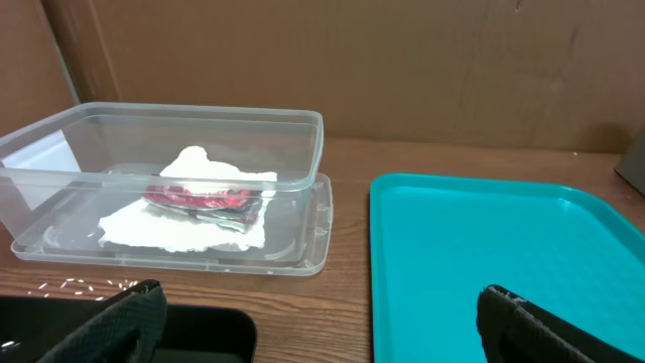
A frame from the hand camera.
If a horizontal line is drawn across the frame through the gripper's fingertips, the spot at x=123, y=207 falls above it.
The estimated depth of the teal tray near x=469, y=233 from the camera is 38 cm.
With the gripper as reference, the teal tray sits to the right.
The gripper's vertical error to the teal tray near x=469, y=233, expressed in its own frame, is 15 cm down.
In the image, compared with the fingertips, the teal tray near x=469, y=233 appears higher.
